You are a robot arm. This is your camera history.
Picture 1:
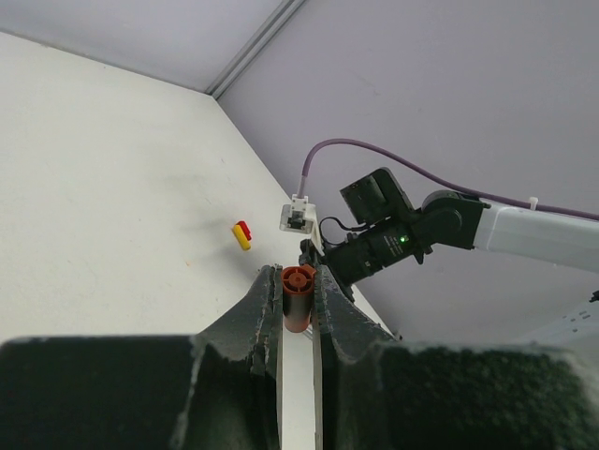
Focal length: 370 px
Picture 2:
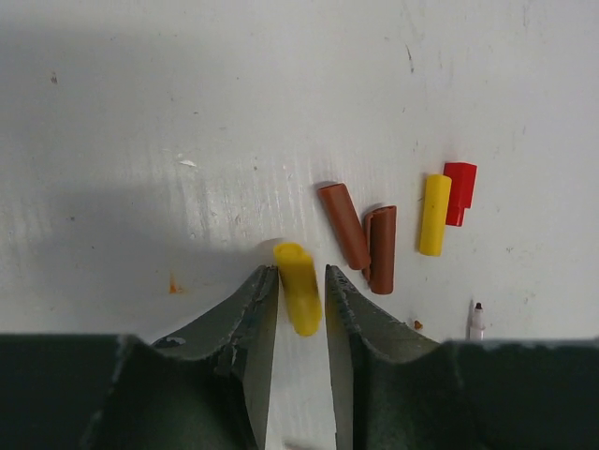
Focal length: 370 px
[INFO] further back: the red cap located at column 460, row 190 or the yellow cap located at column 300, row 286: red cap
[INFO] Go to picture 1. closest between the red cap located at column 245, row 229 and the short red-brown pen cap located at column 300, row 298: short red-brown pen cap
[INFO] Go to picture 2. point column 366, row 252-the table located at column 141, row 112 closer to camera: table located at column 141, row 112
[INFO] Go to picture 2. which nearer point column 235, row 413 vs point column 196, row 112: point column 235, row 413
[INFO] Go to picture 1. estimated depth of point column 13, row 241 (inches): 12
